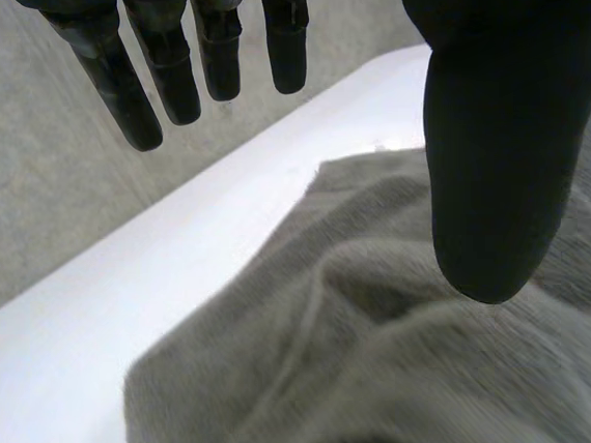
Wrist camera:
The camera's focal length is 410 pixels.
pixel column 317, row 34-pixel column 94, row 273 closer to camera	pixel column 94, row 273
pixel column 104, row 384 z distance from camera (mm)	402
distance pixel column 136, row 238 to pixel column 94, row 273 (mm)	77
closer: pixel column 301, row 112 or pixel column 402, row 81	pixel column 402, row 81
pixel column 144, row 226 distance from lens (mm)	644
